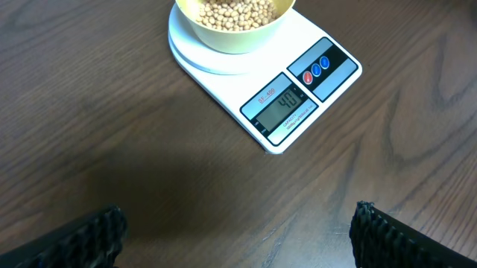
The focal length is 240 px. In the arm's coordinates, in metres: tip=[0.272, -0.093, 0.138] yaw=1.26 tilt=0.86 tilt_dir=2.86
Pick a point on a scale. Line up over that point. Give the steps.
Scale: pixel (224, 71)
Where the gripper would land: (243, 229)
Offset right in the image: about -0.020 m
Offset up in the image: about 0.154 m
Image right, in the arm's axes = (cos(yaw), sin(yaw)) = (cos(1.26), sin(1.26)) = (0.306, 0.952)
Image up, in the arm's axes = (-sin(yaw), cos(yaw)) = (-0.952, 0.306)
Move = offset right * image right + offset up * image up = -0.020 * (0.306, 0.952) + 0.154 * (-0.952, 0.306) = (-0.153, 0.028) m
Goal = tip + move = (0.272, -0.093) + (-0.153, 0.028) = (0.119, -0.065) m
Length of the move = sqrt((-0.153)^2 + 0.028^2) = 0.156 m
Lined up already (within 0.02 m)? 0.156 >= 0.02, so no
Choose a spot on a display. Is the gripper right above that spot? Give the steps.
Display: pixel (285, 102)
Where the gripper would land: (243, 229)
Offset right in the image: about 0.044 m
Offset up in the image: about 0.125 m
Image right, in the arm's axes = (cos(yaw), sin(yaw)) = (cos(1.26), sin(1.26)) = (0.306, 0.952)
Image up, in the arm's axes = (-sin(yaw), cos(yaw)) = (-0.952, 0.306)
Move = offset right * image right + offset up * image up = 0.044 * (0.306, 0.952) + 0.125 * (-0.952, 0.306) = (-0.106, 0.080) m
Goal = tip + move = (0.272, -0.093) + (-0.106, 0.080) = (0.166, -0.013) m
Length of the move = sqrt((-0.106)^2 + 0.080^2) = 0.133 m
Lined up (within 0.02 m)? 0.133 >= 0.02, so no
